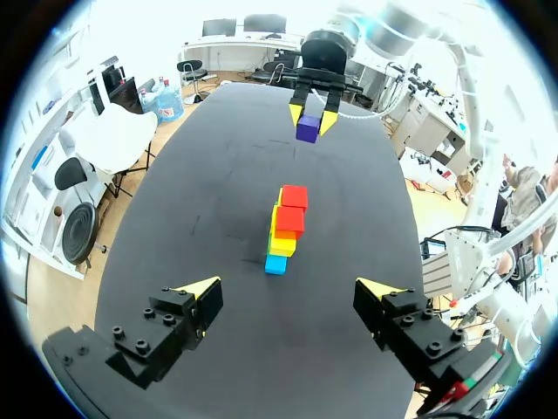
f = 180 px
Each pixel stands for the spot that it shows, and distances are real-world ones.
How far is it from point (349, 350) over to point (326, 231)? 0.229 metres
Please report the distance between the lens and point (282, 278). 0.290 metres
Point (418, 271) is how far from the camera? 0.330 metres
What is the direct line distance between point (282, 278) and point (418, 271)? 0.315 metres
Is point (326, 231) in excess of 0.2 metres from the lens? yes
depth check: point (211, 120) vs point (349, 350), which is farther point (211, 120)
If I'm looking through this camera, how far away is point (261, 130)? 0.460 metres
is point (278, 312) further away than 0.2 metres from cam yes
